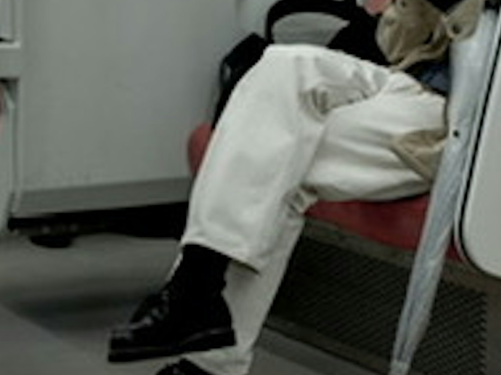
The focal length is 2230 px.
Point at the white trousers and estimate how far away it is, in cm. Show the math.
Position in the image: (297, 167)
Edge pixels: (188, 356), (368, 62)
Span in the image = √((368 − 188)² + (356 − 62)²) = 345 px
Real span ≈ 65.0 cm
Distance from the camera = focal length × real span ÷ span in the image = 2230 × 65.0 ÷ 345 = 420.1 cm
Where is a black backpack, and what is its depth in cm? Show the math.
Position in the image: (303, 5)
Edge pixels: (219, 64), (373, 15)
Span in the image = √((373 − 219)² + (64 − 15)²) = 162 px
Real span ≈ 33.4 cm
Distance from the camera = focal length × real span ÷ span in the image = 2230 × 33.4 ÷ 162 = 459.8 cm
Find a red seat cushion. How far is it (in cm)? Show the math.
Position in the image: (353, 213)
Edge pixels: (189, 148), (456, 250)
Span in the image = √((456 − 189)² + (250 − 148)²) = 286 px
Real span ≈ 54.2 cm
Distance from the camera = focal length × real span ÷ span in the image = 2230 × 54.2 ÷ 286 = 422.6 cm
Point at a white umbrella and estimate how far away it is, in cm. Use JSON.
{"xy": [441, 199], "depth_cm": 399.9}
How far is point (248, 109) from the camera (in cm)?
419.4
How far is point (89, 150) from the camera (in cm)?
460.1
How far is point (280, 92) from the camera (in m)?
4.19
